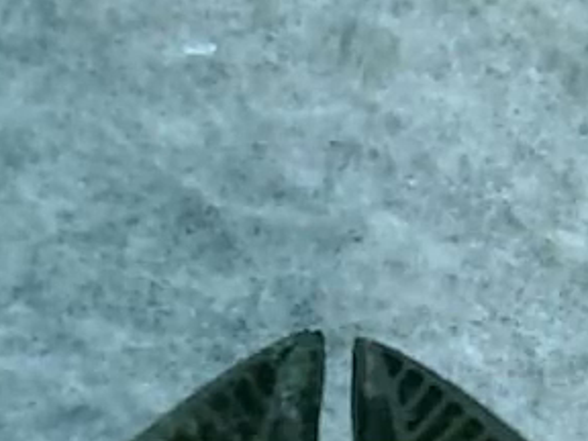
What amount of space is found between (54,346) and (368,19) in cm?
6.5

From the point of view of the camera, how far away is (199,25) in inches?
5.40

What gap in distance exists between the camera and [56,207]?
0.135m

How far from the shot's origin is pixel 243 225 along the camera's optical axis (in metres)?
0.134

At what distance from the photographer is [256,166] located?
5.32 inches

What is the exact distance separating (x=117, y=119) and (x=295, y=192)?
0.028 metres

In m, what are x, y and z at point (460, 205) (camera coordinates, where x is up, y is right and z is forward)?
(0.002, 0.024, 0.133)

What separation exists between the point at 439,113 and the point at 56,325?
2.45 inches

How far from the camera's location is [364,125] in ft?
0.442

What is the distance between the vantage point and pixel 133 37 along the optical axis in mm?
137

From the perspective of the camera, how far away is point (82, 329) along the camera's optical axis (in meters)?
0.134

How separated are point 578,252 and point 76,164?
7.4 centimetres

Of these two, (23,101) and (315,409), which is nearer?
(315,409)

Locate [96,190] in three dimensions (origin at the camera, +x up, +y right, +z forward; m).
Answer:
(0.004, -0.028, 0.135)

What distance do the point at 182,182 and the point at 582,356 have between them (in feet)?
0.208

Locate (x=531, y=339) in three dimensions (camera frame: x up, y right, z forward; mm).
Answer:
(-18, 35, 132)

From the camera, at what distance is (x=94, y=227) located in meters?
0.135

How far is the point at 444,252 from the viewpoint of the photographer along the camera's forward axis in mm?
133

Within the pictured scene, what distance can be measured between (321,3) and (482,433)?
68 millimetres

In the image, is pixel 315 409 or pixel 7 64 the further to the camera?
pixel 7 64
